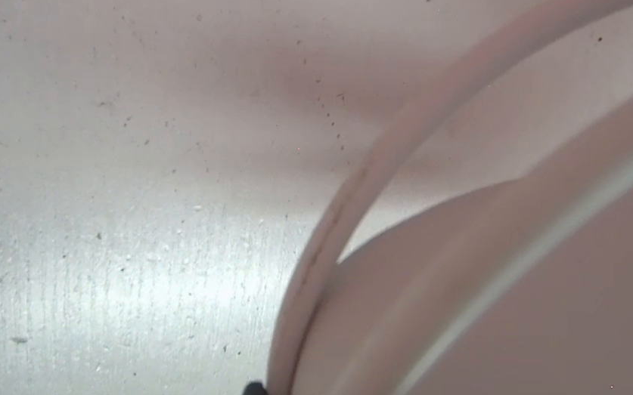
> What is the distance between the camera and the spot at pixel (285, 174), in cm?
18.0 cm.
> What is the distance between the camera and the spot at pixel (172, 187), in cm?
16.3 cm.
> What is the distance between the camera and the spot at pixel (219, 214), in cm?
17.5 cm.
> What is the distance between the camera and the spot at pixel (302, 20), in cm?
15.8 cm.
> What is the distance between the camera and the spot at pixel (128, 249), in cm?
16.6 cm.
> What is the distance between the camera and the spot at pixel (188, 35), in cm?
14.4 cm.
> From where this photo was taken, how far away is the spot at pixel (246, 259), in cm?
18.8 cm.
